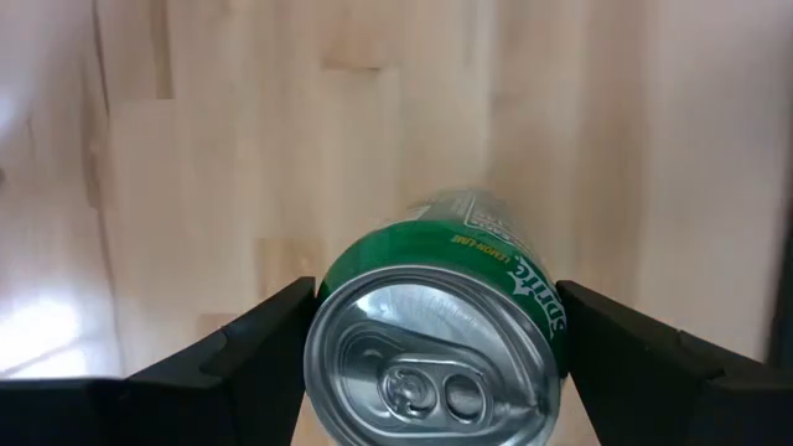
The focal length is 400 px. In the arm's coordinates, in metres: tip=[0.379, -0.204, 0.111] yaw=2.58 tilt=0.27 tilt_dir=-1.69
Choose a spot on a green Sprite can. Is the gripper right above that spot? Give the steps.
Green Sprite can: at (436, 335)
Going straight down, the gripper lands at: (437, 296)
Gap right in the picture ≈ 0.001 m
Gap up in the picture ≈ -0.001 m
Picture right, in the arm's axes = (cos(yaw), sin(yaw)) = (cos(2.58), sin(2.58)) = (-0.846, 0.533)
Picture up, in the arm's axes = (-sin(yaw), cos(yaw)) = (-0.533, -0.846)
Move = gap right × picture right + gap up × picture up = 0.001 × (-0.846, 0.533) + (-0.001) × (-0.533, -0.846) = (0.000, 0.001) m
Target = tip + move = (0.379, -0.204) + (0.000, 0.001) = (0.379, -0.203) m
Length of the move = √(0.000² + 0.001²) = 0.001 m
Lined up (within 0.02 m)? 0.001 < 0.02, so yes
